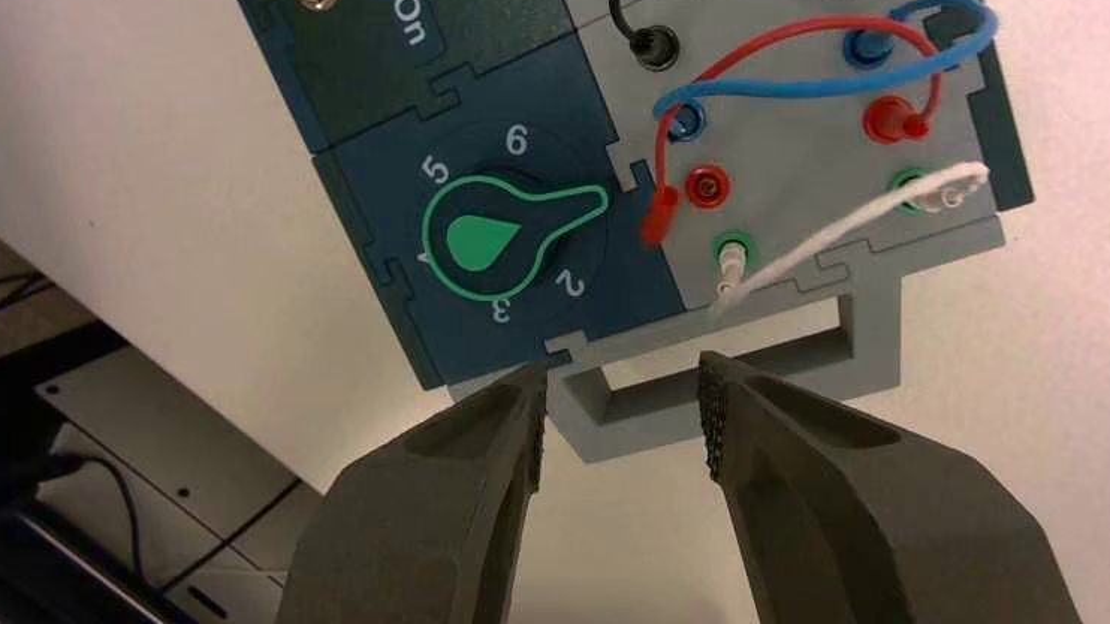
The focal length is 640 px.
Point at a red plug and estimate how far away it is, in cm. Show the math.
Pixel: (895, 123)
Edge pixels: (863, 120), (925, 120)
Apparent span = 925 - 863 = 62 px
True span ~ 1.7 cm
Distance from the camera = focal length * true span / apparent span = 640 * 1.7 / 62 = 17.5 cm
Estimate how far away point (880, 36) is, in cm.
17.8
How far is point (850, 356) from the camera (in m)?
0.212
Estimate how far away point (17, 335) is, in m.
0.596
